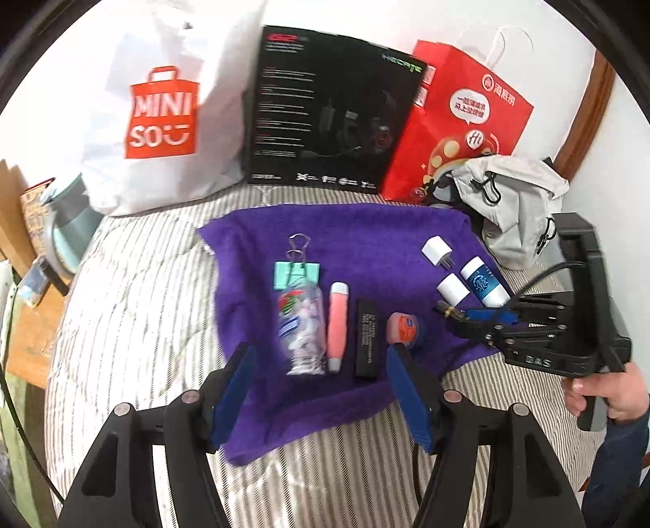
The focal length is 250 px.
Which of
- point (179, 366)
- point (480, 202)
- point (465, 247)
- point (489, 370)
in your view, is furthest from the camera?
point (465, 247)

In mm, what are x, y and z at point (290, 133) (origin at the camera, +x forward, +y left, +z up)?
(299, 45, 174)

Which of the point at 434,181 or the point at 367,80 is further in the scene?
the point at 434,181

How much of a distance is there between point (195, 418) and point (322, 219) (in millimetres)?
254

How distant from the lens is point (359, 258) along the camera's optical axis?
0.289 m

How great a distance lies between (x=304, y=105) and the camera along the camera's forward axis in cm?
27.1

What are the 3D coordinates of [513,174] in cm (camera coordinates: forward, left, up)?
(26.4, -26.6, 13.2)

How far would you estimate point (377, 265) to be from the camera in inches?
11.38

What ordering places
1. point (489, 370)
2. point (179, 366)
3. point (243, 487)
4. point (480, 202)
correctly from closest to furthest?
point (243, 487)
point (179, 366)
point (489, 370)
point (480, 202)

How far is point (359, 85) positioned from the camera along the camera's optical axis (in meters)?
0.256

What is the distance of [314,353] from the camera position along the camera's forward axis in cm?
17.8

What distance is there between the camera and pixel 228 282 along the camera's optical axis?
0.642 feet

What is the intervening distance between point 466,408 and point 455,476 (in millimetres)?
28

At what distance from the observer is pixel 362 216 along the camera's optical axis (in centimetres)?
30.6

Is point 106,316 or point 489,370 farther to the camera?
point 489,370

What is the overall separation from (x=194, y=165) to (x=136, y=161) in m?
0.073

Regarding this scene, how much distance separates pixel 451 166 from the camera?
337 mm

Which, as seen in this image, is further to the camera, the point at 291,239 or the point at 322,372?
the point at 291,239

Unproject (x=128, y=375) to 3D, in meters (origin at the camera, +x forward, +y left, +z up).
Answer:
(0.155, 0.176, -0.095)

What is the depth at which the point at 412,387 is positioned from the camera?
0.078 m

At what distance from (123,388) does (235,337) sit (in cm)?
12.7

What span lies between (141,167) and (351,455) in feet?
1.167

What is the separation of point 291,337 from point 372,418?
100mm
